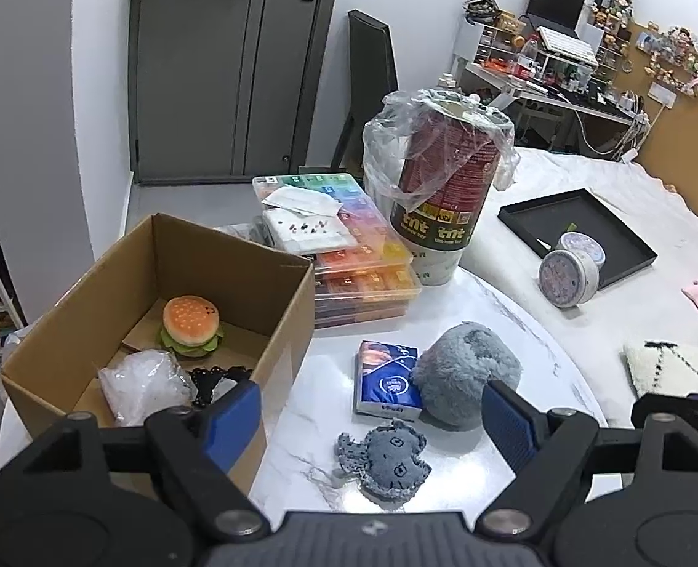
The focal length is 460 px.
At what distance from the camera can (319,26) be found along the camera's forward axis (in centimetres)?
161.9

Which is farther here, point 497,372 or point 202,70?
point 202,70

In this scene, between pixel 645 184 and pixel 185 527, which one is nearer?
pixel 185 527

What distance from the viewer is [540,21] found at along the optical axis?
1765mm

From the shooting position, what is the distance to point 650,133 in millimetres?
1847

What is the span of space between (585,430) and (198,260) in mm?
354

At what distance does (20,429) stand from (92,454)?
1.034ft

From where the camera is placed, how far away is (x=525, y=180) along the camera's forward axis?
143.5 centimetres

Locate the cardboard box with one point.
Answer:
(278, 300)

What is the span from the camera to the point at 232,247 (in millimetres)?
369

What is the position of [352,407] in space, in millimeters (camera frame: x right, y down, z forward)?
(2, 105, 382)

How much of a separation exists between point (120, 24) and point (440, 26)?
1.31 m

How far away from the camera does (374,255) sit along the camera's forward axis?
455 mm

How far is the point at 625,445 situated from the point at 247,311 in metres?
0.35

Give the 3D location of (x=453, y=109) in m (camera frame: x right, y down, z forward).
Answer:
(0.100, -0.170, 0.417)

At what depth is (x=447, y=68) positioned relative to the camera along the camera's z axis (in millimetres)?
1899

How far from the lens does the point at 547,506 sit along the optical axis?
6.2 centimetres

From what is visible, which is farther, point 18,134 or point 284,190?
point 18,134
